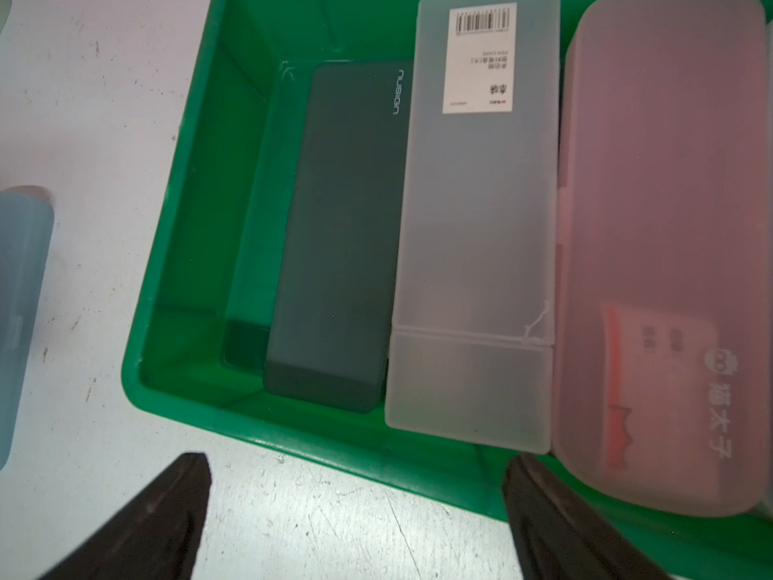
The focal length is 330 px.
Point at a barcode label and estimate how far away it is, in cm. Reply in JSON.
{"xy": [482, 21], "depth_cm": 17.3}
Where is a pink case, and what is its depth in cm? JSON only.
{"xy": [661, 338], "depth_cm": 14.0}
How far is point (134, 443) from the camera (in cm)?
23.4
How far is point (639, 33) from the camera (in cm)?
16.2
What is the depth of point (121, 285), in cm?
25.7
